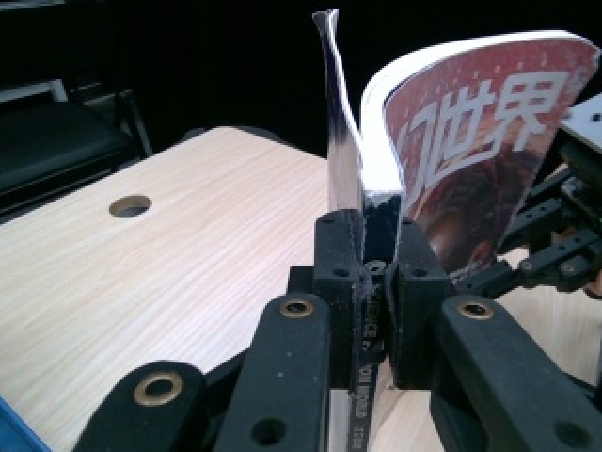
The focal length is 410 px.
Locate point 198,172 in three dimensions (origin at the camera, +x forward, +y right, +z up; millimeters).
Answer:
(591, -144, 76)

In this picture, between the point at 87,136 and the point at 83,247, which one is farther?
the point at 87,136

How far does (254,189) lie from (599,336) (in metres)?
0.42

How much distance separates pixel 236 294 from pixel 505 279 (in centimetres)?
25.0

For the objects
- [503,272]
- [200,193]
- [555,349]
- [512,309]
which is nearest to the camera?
[503,272]

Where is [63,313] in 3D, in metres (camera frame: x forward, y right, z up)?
(0.387, -0.217, -0.080)

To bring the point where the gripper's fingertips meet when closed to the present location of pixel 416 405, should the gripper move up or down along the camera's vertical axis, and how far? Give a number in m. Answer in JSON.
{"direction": "down", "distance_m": 0.132}

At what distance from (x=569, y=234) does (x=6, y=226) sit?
568 millimetres

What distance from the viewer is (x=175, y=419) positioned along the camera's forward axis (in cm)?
5.3

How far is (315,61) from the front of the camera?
1416 mm

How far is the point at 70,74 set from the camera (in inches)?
40.59

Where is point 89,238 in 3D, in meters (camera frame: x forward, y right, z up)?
(0.474, -0.237, -0.014)

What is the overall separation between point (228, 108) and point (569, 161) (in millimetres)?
1670

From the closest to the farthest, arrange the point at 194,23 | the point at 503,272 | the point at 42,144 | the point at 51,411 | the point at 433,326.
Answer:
the point at 433,326, the point at 503,272, the point at 51,411, the point at 42,144, the point at 194,23

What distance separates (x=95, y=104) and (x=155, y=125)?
2.287 ft

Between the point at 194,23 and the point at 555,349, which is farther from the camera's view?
the point at 194,23

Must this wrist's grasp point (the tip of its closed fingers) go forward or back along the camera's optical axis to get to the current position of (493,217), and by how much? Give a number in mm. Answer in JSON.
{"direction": "forward", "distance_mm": 109}

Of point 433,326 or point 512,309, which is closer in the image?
point 433,326

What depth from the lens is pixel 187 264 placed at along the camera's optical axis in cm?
44.0

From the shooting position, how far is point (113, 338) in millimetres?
365

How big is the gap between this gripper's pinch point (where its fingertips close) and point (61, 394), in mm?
315

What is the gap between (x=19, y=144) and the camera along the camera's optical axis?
3.636 feet

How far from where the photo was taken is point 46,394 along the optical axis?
323mm

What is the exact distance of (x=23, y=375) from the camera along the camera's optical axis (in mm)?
336

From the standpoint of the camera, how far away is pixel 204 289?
41.2cm

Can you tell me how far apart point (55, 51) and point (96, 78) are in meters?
1.56

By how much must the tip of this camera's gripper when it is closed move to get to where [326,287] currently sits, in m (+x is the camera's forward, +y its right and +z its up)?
(-0.032, -0.012, -0.005)
